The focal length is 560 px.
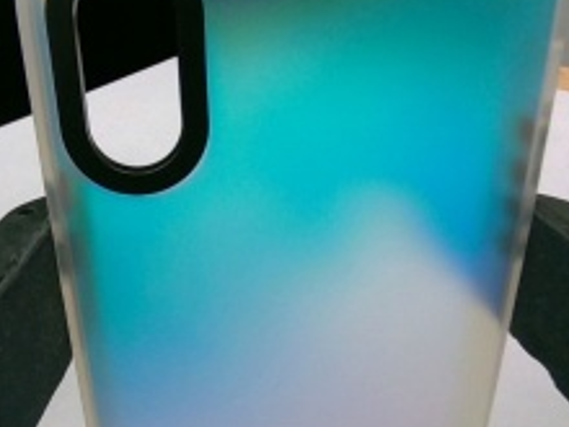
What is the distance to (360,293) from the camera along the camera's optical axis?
82 millimetres

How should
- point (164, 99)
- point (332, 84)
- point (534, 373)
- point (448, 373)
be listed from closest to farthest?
point (332, 84) → point (448, 373) → point (534, 373) → point (164, 99)

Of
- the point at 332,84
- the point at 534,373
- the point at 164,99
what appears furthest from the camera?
the point at 164,99

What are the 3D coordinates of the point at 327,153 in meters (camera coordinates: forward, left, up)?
(0.072, -0.005, 0.008)

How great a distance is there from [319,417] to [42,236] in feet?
0.167

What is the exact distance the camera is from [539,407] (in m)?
0.205

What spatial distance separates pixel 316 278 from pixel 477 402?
0.038 meters

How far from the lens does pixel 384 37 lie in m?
0.067

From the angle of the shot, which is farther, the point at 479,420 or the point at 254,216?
the point at 479,420

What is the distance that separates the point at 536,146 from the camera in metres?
0.076

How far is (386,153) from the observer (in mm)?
72

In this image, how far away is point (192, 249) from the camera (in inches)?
3.03

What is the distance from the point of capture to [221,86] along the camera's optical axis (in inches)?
2.65

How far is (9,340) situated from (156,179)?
26mm

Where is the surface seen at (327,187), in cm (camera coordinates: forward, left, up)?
(7.4, -0.5, 0.3)

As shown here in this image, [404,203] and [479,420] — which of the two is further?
[479,420]

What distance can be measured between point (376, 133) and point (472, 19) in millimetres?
17

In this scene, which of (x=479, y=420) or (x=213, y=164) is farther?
(x=479, y=420)

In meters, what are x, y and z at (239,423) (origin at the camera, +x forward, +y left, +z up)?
(0.090, 0.007, -0.033)

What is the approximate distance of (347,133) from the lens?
2.79 inches

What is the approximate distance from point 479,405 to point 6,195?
0.328 metres

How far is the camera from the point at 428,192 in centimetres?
7.5
